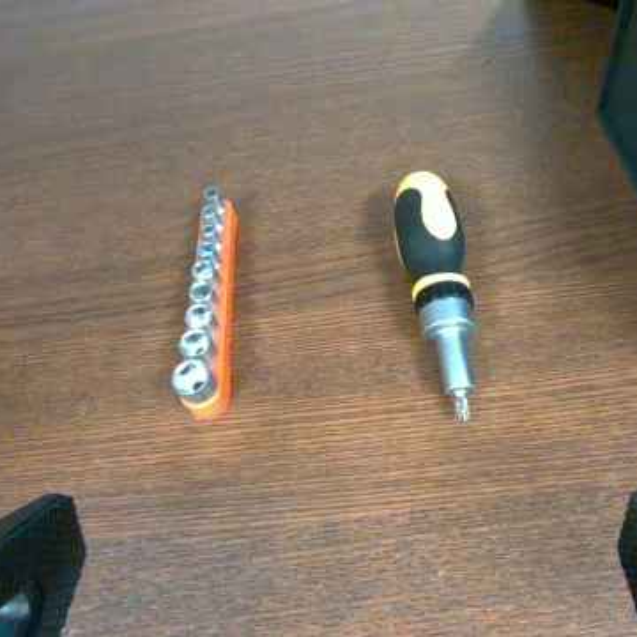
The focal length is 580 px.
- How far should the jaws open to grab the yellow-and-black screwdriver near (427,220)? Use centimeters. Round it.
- 2 cm
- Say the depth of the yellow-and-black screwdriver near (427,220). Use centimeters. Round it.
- I'd estimate 25 cm.
